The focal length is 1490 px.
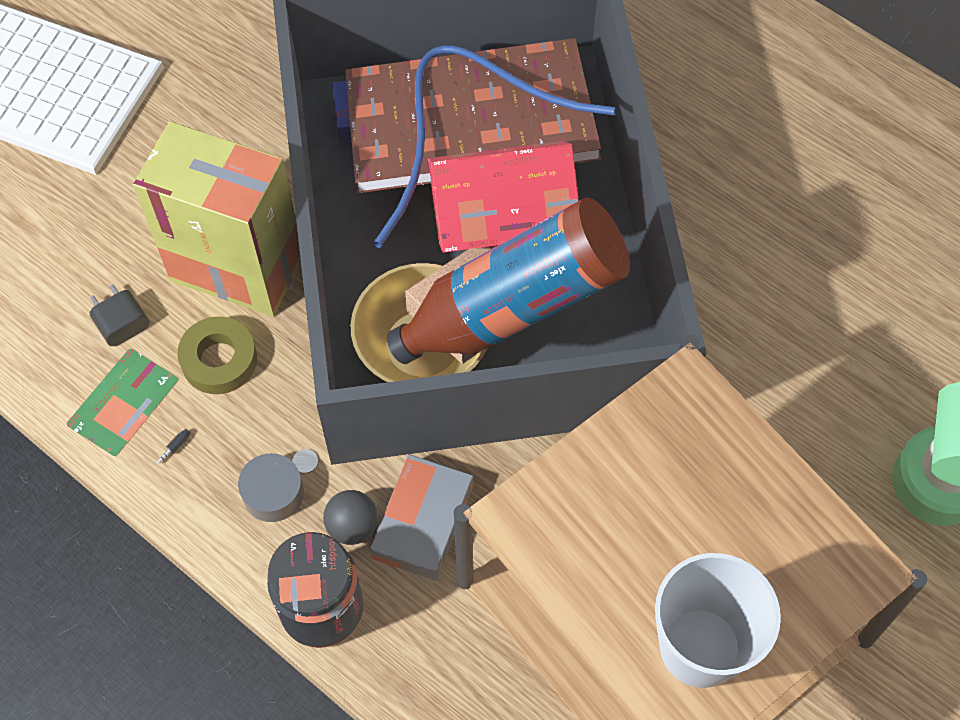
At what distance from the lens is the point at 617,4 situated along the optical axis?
1.288 m

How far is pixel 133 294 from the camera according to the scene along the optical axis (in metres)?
1.300

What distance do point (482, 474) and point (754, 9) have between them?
54.8 cm

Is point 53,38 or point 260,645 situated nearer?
point 53,38

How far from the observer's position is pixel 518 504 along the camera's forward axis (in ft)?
3.432

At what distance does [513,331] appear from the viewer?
3.711 feet

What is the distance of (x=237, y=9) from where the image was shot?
4.716ft

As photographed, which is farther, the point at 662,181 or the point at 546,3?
the point at 546,3

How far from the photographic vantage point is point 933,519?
1194mm

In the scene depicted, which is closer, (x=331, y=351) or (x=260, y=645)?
(x=331, y=351)

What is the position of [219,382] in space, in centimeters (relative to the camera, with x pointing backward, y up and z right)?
(-124.2, -1.9, -21.7)

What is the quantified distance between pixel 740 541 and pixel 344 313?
0.426m

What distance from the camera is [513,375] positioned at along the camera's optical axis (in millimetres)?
1132

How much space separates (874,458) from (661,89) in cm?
40.4

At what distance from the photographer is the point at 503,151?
1197mm

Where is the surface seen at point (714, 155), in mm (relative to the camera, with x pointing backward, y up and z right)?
(-1362, 187, 215)

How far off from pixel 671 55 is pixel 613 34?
0.135 metres

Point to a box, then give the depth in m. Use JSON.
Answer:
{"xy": [500, 192], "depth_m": 1.185}

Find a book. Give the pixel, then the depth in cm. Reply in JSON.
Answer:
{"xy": [465, 110], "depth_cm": 128.9}
